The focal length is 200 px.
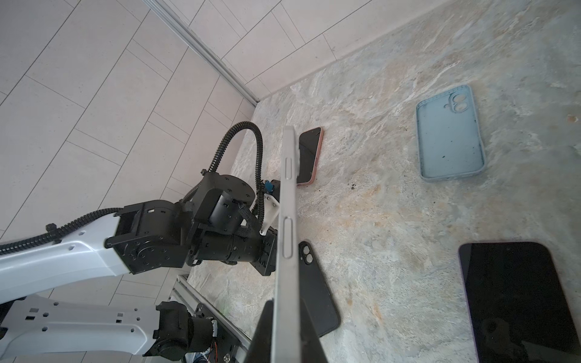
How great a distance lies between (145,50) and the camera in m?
0.647

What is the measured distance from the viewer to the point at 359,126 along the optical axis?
0.441m

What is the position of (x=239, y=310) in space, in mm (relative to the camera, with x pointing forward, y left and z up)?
(465, 91, -244)

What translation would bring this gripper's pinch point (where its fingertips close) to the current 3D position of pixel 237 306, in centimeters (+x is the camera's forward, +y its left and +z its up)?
(37.9, 9.6, -19.0)

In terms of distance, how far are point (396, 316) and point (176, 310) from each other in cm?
39.9

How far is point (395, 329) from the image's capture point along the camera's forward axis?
267mm

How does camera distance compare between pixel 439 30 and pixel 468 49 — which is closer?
pixel 468 49

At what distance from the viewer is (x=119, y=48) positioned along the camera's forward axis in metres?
0.606

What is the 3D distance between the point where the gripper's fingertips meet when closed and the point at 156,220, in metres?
0.205

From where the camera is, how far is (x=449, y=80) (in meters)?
0.349

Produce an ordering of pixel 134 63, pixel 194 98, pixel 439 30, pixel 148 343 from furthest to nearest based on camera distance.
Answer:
pixel 194 98
pixel 134 63
pixel 439 30
pixel 148 343

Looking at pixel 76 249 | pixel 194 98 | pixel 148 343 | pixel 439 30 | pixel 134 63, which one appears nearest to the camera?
pixel 76 249

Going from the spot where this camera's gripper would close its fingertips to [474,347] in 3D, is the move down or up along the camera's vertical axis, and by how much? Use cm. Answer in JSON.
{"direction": "down", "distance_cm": 9.8}

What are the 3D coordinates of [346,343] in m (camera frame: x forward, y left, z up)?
(0.298, -0.099, -0.202)

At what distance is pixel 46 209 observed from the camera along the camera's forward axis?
20.34 inches

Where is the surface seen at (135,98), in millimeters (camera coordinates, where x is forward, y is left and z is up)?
(635, 450, 284)

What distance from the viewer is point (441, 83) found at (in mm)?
355

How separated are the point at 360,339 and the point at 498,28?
0.504 m

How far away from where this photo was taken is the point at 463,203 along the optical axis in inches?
10.68

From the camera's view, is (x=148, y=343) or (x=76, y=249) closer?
(x=76, y=249)

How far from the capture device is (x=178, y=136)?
2.364 feet

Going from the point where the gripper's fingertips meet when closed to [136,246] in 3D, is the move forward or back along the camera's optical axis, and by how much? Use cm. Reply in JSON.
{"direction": "forward", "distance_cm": 13.2}

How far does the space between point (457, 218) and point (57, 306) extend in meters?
0.567

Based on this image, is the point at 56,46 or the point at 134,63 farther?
the point at 134,63

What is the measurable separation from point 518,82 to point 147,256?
20.93 inches

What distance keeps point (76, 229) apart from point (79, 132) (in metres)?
0.502

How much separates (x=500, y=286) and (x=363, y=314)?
6.19 inches
